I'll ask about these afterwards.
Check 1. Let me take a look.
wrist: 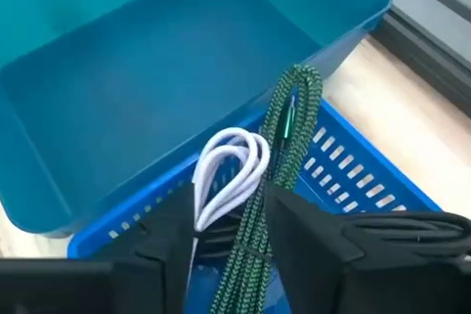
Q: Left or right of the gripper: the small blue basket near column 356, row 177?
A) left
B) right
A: B
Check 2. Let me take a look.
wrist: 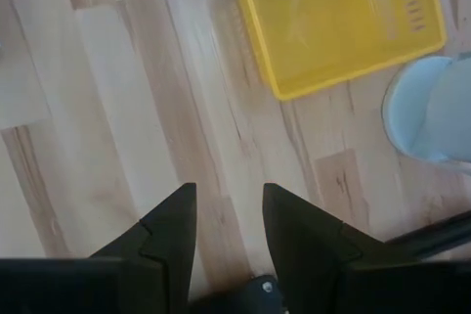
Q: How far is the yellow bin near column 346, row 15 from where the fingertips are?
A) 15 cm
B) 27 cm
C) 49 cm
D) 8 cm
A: B
